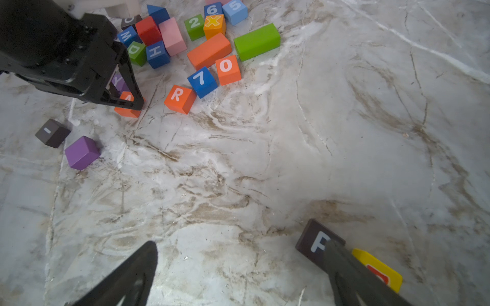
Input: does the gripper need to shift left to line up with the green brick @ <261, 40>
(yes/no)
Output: No
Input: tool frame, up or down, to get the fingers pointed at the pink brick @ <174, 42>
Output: Up
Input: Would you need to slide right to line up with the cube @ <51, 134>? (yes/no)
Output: No
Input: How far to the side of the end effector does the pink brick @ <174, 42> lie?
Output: Left: 10.4 cm
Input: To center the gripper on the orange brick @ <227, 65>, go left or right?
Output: Left
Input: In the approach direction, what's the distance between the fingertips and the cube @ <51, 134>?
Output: 15.8 cm
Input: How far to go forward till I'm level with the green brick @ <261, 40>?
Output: 20.9 cm
